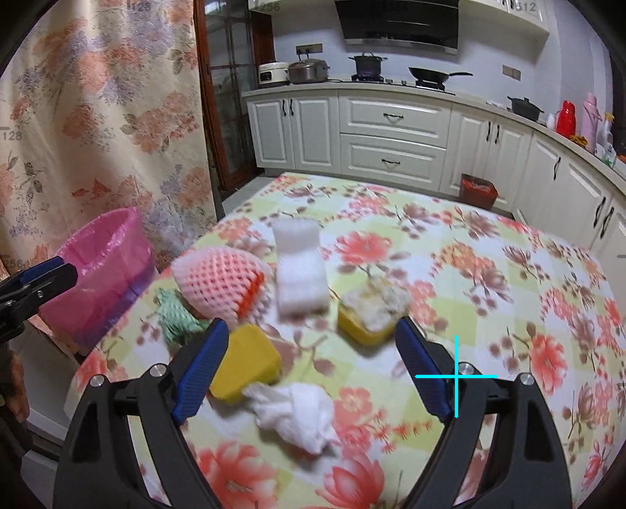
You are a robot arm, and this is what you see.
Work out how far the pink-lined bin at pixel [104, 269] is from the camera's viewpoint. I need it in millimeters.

219 mm

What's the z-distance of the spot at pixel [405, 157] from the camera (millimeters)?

1409 mm

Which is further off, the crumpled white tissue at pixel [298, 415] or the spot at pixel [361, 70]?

The spot at pixel [361, 70]

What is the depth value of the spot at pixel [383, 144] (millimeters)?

1415 mm

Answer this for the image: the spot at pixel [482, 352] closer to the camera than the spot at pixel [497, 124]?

Yes

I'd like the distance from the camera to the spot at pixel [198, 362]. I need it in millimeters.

79 mm

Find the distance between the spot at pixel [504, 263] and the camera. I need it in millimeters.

270 mm

